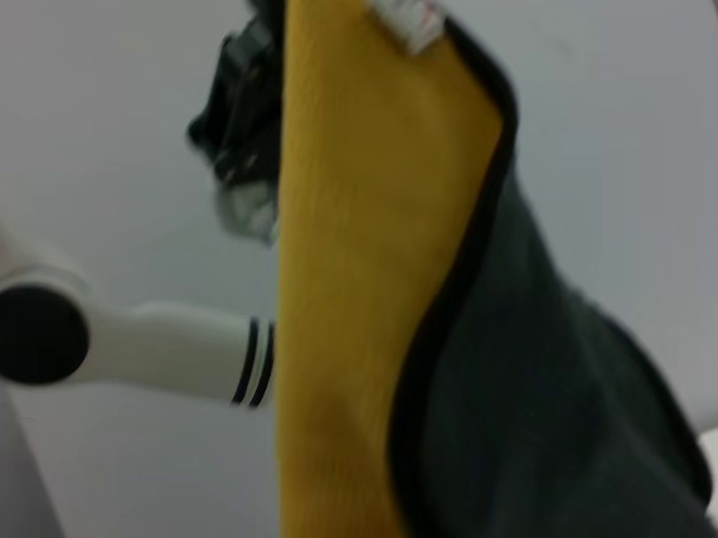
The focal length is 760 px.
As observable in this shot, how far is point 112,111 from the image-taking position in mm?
732

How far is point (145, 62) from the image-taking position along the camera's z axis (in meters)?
0.734

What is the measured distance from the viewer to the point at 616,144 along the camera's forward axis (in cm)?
76.5

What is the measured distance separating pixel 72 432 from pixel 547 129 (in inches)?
21.69

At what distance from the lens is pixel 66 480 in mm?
749

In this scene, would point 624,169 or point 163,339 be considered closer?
point 163,339

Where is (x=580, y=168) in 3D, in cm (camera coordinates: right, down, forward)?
(22.1, -10.1, 76.4)

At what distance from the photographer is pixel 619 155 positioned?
0.766 metres

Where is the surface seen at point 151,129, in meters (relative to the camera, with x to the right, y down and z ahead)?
(-0.197, -0.133, 0.734)

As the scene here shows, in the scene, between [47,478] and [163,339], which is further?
[47,478]

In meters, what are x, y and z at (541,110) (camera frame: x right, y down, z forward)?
(0.181, -0.158, 0.761)

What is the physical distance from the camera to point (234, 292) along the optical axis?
742 millimetres

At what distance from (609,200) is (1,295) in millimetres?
565

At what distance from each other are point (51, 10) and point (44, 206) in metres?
0.184

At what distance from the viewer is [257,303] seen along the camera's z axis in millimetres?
744

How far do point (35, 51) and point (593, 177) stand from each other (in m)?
0.551

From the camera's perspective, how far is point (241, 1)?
738 mm

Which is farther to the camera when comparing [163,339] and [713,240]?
[713,240]

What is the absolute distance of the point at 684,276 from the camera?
773mm

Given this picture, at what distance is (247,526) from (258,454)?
72 millimetres

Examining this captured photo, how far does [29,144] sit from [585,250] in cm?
54.6
